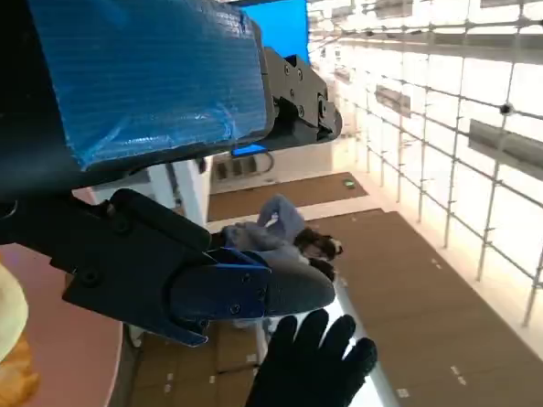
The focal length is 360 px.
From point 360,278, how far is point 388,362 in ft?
2.700

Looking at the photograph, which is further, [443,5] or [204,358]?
[443,5]

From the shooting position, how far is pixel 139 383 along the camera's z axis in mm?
2298

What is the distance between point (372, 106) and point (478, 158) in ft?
6.759

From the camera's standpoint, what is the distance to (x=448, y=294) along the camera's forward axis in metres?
2.626

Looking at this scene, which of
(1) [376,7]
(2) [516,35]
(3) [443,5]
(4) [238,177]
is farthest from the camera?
(4) [238,177]

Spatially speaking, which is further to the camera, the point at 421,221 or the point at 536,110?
the point at 421,221

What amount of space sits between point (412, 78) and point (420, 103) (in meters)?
0.305

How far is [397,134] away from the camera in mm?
4373

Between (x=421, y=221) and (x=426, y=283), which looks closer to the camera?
(x=426, y=283)

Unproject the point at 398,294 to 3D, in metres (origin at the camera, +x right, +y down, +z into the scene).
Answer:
(0.953, 0.689, 2.687)

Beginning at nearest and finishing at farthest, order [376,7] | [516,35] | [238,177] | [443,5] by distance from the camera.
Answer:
[516,35] < [443,5] < [376,7] < [238,177]

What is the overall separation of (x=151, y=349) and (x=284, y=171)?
3.340 m

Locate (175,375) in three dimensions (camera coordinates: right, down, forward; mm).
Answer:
(-622, 1120, 2327)

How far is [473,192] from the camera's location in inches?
126.27

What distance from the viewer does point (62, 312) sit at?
0.293m

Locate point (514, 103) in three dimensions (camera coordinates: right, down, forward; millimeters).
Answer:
(1747, -718, 2543)

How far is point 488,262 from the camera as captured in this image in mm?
3029

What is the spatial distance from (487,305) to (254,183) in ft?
11.208

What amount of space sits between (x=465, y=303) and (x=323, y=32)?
4.063 m

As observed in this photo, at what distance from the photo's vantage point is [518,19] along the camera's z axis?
2338mm

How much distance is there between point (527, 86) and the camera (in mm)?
2415

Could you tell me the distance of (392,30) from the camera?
3.932 meters
